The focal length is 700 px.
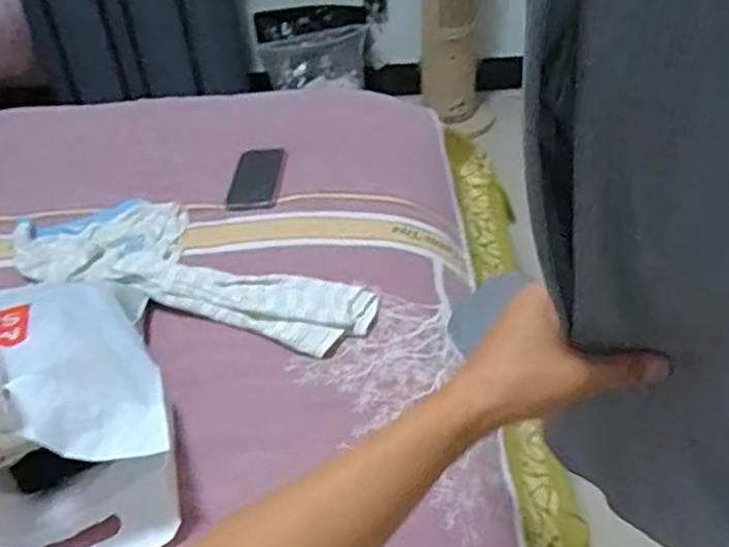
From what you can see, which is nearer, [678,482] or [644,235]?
[644,235]

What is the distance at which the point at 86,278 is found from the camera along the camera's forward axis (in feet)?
2.988

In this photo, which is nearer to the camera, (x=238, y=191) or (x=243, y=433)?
(x=243, y=433)

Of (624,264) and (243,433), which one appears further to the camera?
(243,433)

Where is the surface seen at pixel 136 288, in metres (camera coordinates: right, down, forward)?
(-0.292, 0.020, 0.893)

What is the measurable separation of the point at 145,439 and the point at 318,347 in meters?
0.257

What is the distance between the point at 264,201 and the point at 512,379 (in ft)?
2.562

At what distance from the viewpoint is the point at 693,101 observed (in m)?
0.261

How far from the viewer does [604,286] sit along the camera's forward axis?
35.6cm

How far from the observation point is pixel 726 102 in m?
0.253

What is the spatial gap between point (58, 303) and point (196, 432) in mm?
206

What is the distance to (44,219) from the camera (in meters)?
1.057

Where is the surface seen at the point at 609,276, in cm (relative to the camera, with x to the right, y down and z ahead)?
(12.3, 0.2, 35.0)

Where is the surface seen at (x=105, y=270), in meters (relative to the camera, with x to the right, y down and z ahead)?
(-0.344, -0.003, 0.927)

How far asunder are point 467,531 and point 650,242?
0.439 meters

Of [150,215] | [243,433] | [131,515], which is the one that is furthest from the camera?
[150,215]

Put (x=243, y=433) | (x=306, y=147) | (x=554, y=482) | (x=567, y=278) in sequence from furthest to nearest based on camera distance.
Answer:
(x=306, y=147) → (x=554, y=482) → (x=243, y=433) → (x=567, y=278)

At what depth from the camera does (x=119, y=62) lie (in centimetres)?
228.5

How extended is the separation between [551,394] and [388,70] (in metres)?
2.339

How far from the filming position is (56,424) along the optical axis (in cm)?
59.0

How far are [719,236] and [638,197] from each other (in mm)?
38

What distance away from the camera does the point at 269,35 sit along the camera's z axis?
8.084ft

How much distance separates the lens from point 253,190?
3.707 ft
